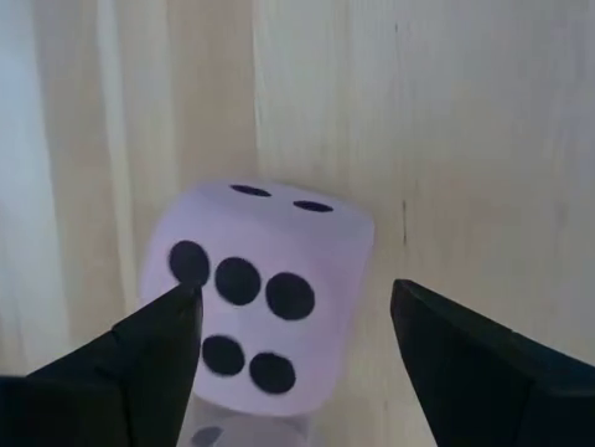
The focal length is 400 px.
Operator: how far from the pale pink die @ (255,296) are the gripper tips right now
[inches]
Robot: The gap is 1.5 inches.
